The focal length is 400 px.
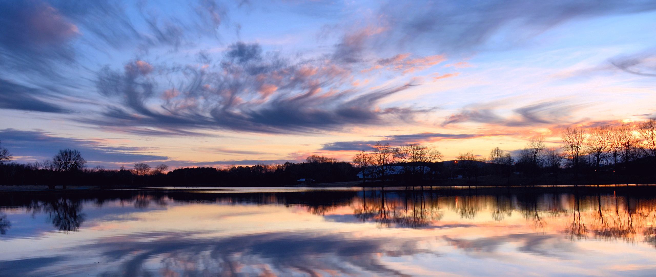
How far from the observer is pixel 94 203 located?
3431 centimetres

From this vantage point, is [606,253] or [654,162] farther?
[654,162]

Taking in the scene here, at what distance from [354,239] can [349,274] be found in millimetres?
4628

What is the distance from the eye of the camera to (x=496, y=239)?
12969mm

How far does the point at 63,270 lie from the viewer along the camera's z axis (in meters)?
9.39

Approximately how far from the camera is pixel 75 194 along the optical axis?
53969 mm

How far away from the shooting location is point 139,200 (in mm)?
38531

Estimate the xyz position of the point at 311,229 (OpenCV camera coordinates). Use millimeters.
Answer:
(-673, 3640, 16031)

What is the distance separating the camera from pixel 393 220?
18.6 m

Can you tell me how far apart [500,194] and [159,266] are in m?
37.1

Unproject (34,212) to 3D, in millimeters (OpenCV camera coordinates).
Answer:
(-18652, 4706, 25469)

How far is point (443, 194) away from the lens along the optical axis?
144ft

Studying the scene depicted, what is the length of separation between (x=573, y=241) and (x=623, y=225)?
17.6 feet

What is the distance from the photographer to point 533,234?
13.7 meters

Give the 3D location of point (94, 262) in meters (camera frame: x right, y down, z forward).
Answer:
(-5.99, 3.17, 10.27)

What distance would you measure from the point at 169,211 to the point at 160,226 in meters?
8.39

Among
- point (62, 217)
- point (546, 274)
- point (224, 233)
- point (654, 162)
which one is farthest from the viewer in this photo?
point (654, 162)

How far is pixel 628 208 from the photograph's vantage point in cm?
2284

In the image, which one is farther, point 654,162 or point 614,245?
point 654,162

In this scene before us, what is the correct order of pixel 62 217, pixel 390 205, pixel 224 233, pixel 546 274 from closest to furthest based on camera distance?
pixel 546 274 < pixel 224 233 < pixel 62 217 < pixel 390 205

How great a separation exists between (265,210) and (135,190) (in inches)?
2297

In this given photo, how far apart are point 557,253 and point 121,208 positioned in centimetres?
2728

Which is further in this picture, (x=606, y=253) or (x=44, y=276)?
(x=606, y=253)
